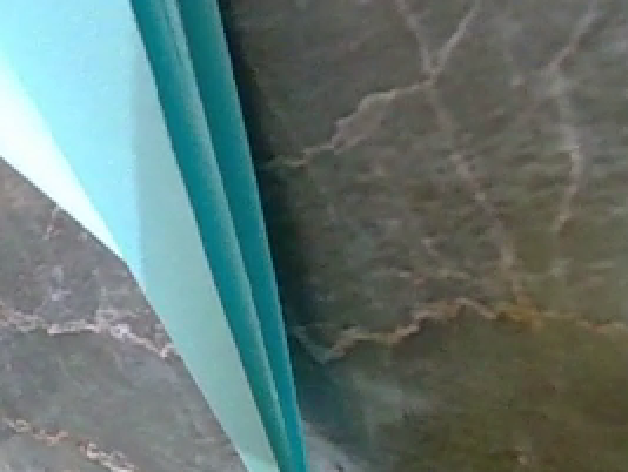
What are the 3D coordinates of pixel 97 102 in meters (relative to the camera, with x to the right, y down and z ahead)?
(-0.023, -0.014, 0.095)

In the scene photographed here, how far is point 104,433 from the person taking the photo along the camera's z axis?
140 millimetres

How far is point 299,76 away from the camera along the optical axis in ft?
0.265

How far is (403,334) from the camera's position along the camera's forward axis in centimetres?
8.6

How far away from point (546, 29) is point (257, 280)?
1.50 inches

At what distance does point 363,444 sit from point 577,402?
2.7cm

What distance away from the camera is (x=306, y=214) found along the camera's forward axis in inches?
3.45

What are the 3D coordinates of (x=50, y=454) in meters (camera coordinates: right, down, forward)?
(-0.047, 0.039, 0.160)

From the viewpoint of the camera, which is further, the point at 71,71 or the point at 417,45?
the point at 71,71

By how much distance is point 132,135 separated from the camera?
0.093 meters

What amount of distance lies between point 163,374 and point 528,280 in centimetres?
5.9

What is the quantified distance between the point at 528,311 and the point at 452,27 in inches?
0.91

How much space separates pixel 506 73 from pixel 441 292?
0.83 inches

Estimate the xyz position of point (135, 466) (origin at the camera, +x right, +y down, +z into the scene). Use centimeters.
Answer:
(-2.7, 3.5, 13.7)

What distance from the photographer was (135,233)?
0.100 meters

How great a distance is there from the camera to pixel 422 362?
86 millimetres

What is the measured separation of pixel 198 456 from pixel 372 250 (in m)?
0.052

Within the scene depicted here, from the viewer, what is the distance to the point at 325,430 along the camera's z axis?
10.0 cm

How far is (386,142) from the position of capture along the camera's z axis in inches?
3.05
